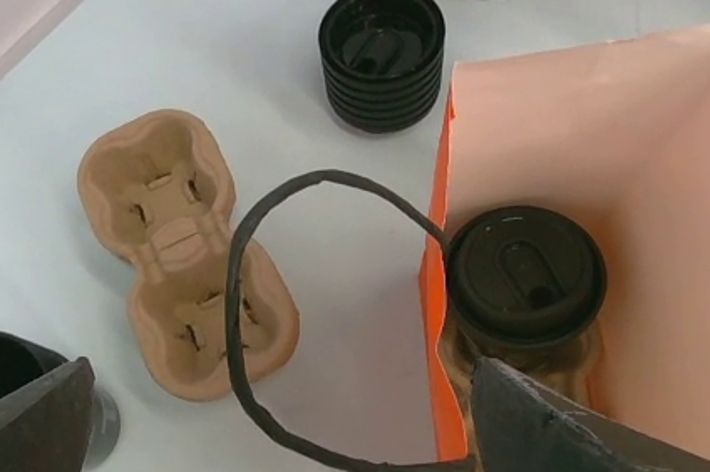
(1) The brown pulp cup carrier at (156, 189) right of the gripper? (yes/no)
Solution: No.
(2) Teleop check — nudging the hand 20 cm forward, would it still be short of the brown pulp cup carrier at (156, 189)? (yes/no)
Solution: Yes.
